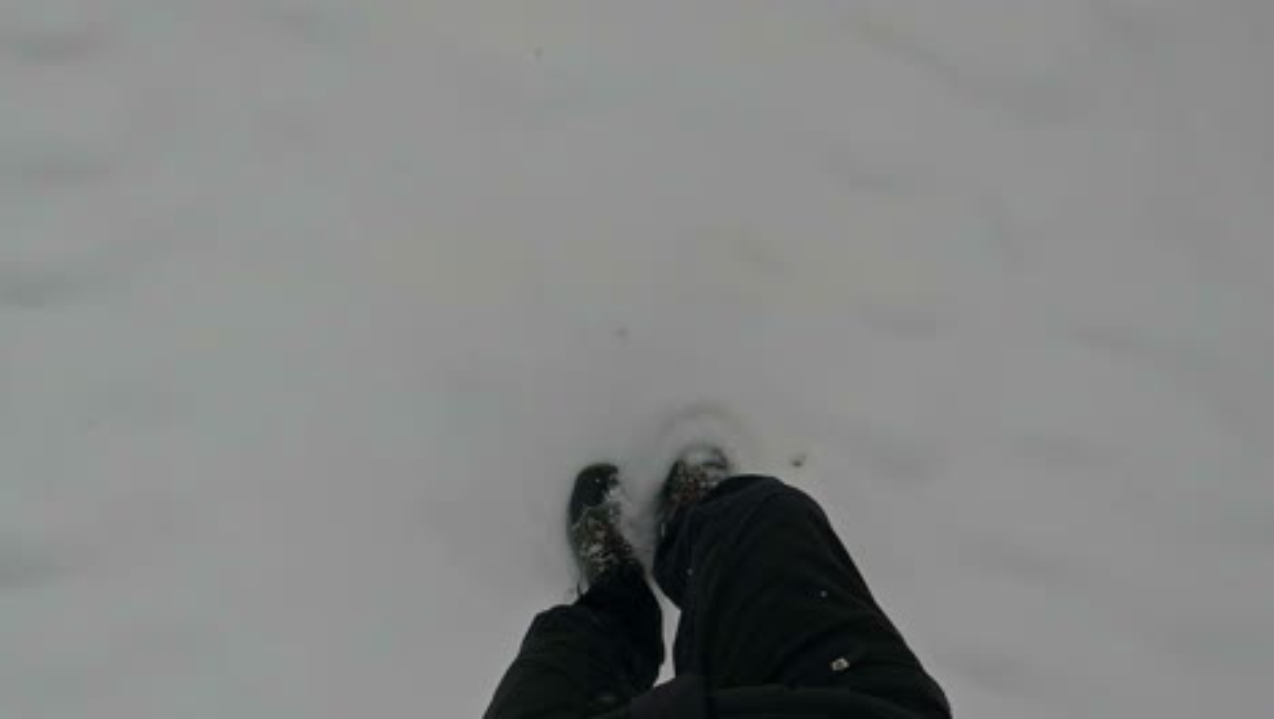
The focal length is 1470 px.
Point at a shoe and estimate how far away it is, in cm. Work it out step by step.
Pixel: (597, 524)
Edges: (594, 467), (602, 578)
Span in pixels = sqrt((602 - 594)^2 + (578 - 467)^2) = 111 px
True span ≈ 22.0 cm
Distance from the camera = focal length * true span / span in pixels = 1470 * 22.0 / 111 = 291.4 cm
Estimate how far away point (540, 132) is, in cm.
307.5
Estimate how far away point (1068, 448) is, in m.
3.075
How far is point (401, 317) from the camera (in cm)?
298.3
